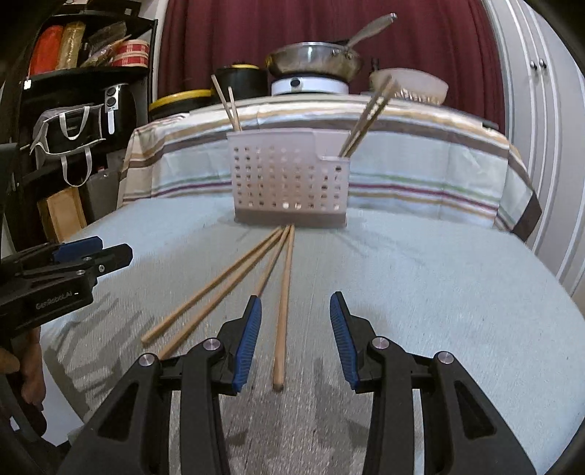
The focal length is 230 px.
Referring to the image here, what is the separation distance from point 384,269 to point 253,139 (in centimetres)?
24.7

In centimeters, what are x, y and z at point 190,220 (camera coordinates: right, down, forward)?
(-18.9, -4.7, 37.3)

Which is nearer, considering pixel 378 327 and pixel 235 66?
pixel 378 327

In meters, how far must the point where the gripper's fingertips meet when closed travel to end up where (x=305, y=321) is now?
0.05

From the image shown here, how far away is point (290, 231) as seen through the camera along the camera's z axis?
31.8cm

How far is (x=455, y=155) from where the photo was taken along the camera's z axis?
0.38 metres

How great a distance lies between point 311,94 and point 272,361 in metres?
0.64

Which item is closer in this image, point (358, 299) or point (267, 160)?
point (358, 299)

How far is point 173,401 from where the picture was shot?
0.11 metres

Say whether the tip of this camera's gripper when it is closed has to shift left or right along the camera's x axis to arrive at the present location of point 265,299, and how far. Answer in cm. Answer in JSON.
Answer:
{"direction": "left", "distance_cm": 2.7}

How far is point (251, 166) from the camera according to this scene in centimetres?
31.5

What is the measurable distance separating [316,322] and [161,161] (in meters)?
0.70

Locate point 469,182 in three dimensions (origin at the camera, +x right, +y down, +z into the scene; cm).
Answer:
(39.7, -14.5, 37.9)

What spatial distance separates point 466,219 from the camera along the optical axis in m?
0.41

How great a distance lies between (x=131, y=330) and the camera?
15.5cm

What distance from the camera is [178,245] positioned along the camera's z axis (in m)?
0.29

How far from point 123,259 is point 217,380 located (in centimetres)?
14.1

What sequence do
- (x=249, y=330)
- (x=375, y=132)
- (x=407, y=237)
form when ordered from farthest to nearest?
(x=375, y=132), (x=407, y=237), (x=249, y=330)

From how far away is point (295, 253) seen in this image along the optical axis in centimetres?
27.1

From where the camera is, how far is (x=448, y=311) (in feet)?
0.56

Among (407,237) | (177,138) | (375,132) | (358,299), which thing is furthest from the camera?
(177,138)

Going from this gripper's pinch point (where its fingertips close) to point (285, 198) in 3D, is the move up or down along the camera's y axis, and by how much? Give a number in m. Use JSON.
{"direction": "up", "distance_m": 0.107}

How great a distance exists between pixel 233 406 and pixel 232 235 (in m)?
0.24

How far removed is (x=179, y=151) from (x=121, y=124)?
1.792 ft

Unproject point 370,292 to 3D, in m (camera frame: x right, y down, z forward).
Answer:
(0.074, 0.044, 0.205)

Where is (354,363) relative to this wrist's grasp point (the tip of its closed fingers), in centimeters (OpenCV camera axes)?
(2.1, 0.6, -5.8)

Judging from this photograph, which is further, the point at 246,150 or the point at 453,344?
the point at 246,150
